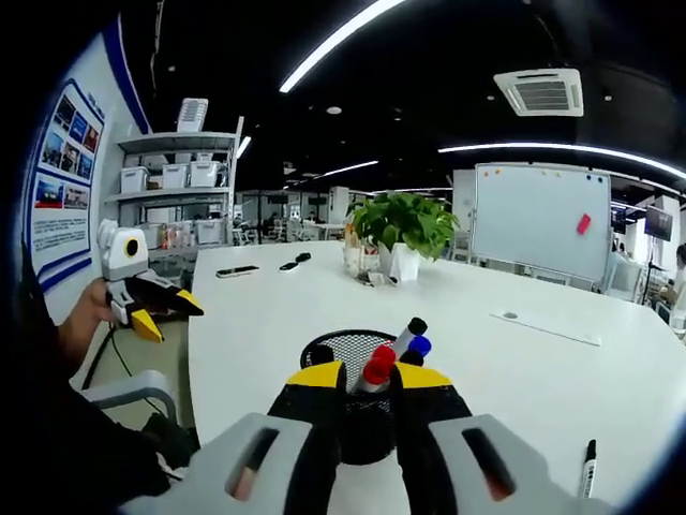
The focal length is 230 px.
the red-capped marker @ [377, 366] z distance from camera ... 112 mm.
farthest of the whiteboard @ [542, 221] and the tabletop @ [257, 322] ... The whiteboard.
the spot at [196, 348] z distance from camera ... 276 mm.
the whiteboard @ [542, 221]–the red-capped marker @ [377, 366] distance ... 1327 mm.
